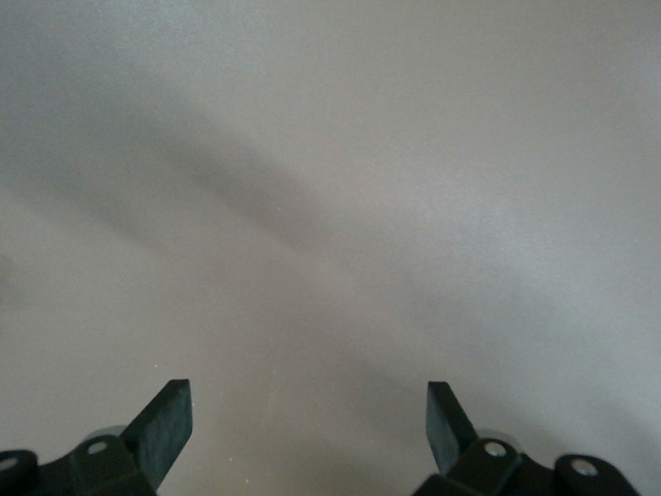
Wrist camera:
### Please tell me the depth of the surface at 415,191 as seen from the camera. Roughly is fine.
10 inches

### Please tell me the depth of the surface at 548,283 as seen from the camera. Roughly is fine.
11 inches

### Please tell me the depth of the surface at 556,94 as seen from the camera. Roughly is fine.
10 inches

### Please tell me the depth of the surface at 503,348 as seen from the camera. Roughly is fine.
12 inches

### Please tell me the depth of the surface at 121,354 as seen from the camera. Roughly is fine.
11 inches

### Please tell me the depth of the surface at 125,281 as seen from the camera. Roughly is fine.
11 inches

